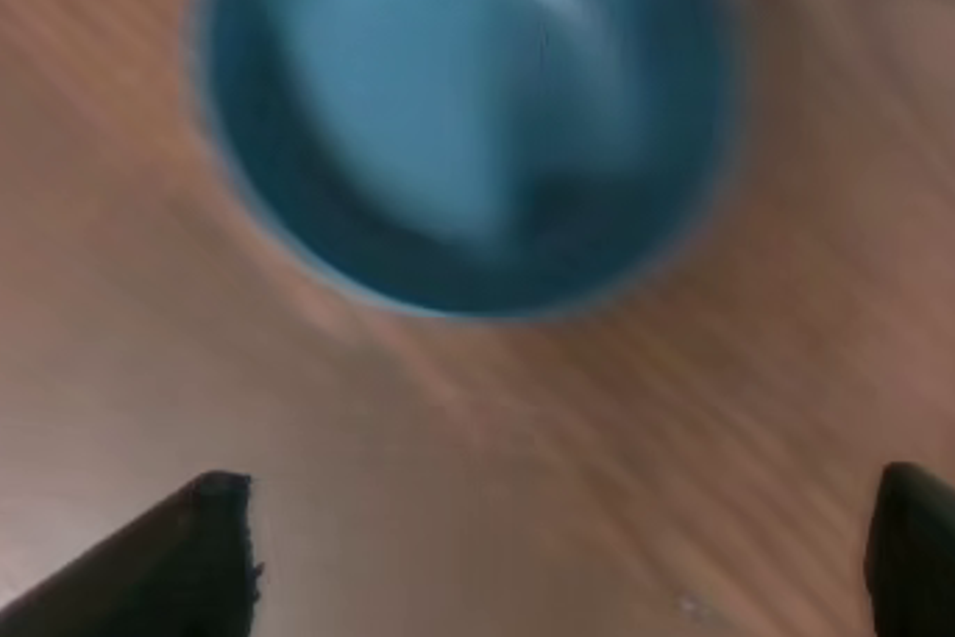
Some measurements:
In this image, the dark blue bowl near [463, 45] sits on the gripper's left.
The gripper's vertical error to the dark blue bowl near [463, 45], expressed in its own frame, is 2.8 centimetres down.
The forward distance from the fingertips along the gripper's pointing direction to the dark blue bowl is 26.3 centimetres.
